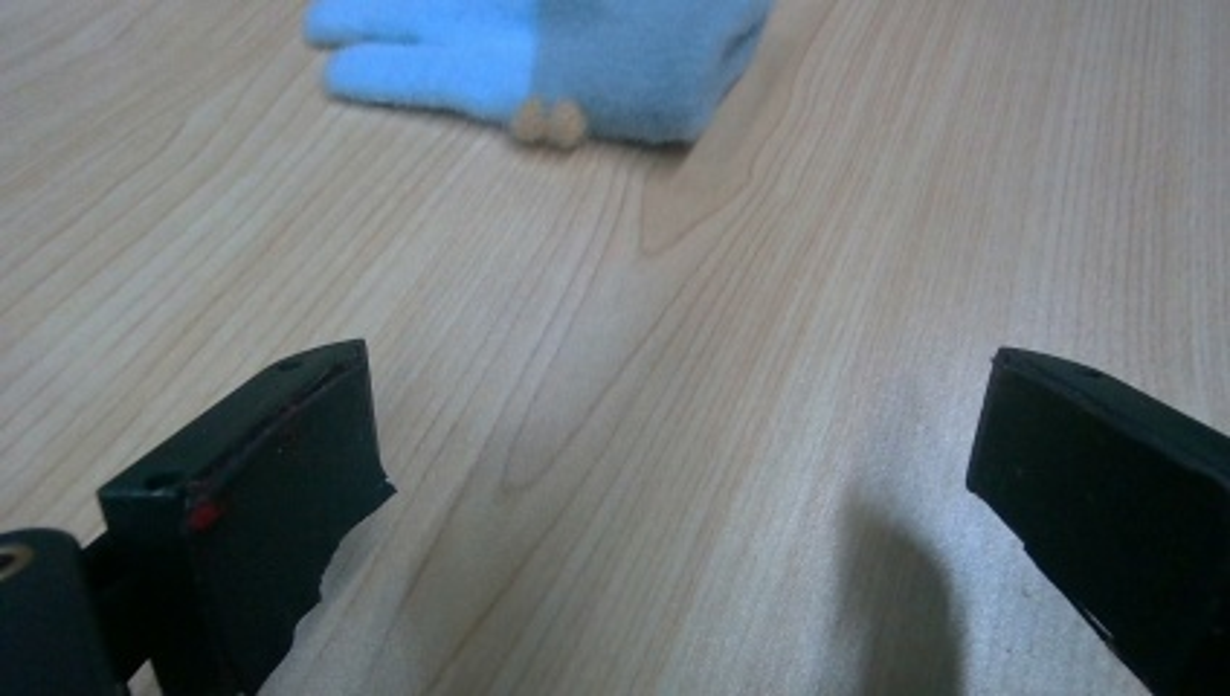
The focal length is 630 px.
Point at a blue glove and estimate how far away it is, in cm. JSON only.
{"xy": [561, 68], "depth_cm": 15.2}
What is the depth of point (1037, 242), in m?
0.137
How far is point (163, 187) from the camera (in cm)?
15.2
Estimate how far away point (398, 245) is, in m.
0.141
